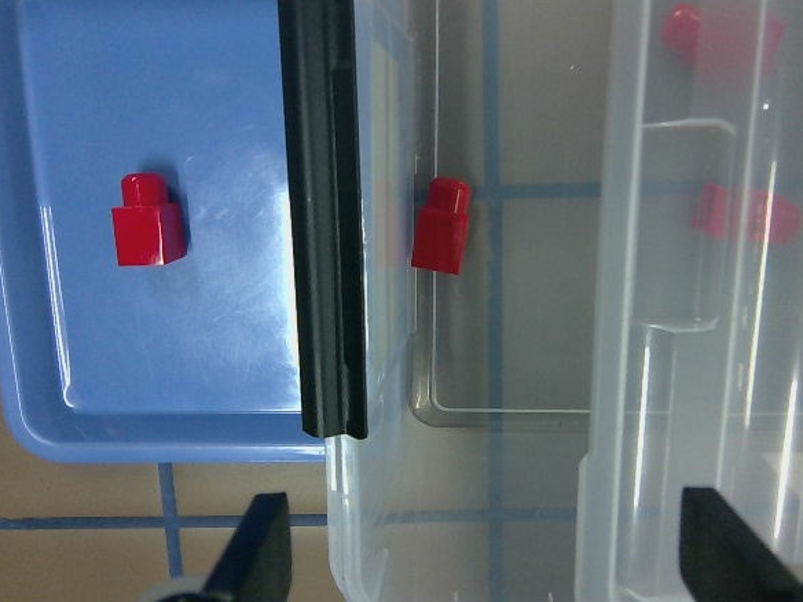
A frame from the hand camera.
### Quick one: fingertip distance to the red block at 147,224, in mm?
312 millimetres

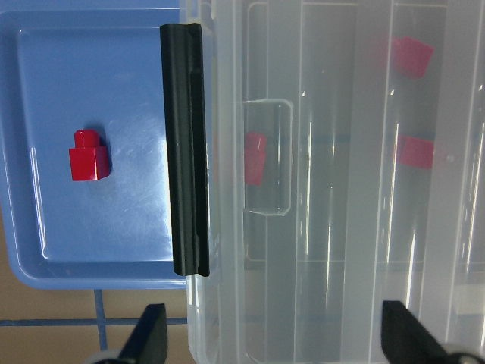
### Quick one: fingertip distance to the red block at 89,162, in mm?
310 millimetres

